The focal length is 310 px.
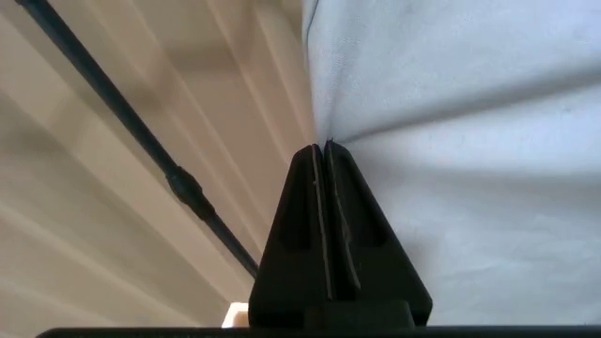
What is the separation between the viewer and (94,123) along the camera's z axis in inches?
20.42

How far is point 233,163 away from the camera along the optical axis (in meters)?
0.644

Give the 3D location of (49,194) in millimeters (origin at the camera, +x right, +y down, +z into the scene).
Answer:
(-483, 51, 587)

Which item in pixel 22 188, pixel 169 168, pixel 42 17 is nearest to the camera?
pixel 42 17

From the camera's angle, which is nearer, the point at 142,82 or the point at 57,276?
the point at 142,82

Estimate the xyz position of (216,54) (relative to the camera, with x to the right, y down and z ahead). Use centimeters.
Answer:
(-13.4, -18.8, 50.2)

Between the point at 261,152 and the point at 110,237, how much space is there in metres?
0.403

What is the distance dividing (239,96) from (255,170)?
18.0 centimetres

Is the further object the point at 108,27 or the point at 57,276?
the point at 57,276

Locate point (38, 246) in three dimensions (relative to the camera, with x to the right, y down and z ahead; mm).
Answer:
(-556, 167, 648)

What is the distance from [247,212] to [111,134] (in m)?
0.335

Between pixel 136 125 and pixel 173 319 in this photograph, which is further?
pixel 173 319

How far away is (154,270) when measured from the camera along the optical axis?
801mm

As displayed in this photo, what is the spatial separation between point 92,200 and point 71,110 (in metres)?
0.208

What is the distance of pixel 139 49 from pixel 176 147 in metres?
0.186

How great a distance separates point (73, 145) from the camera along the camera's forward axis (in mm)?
532

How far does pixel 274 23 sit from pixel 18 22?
1.165 ft

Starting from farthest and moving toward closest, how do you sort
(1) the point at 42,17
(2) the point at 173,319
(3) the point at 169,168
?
(2) the point at 173,319
(3) the point at 169,168
(1) the point at 42,17

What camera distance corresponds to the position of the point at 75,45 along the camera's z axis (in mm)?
282

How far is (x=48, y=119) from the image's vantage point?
494 millimetres

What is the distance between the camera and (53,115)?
49.2 cm

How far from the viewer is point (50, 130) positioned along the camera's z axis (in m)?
0.506

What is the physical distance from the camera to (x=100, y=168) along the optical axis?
0.571 meters
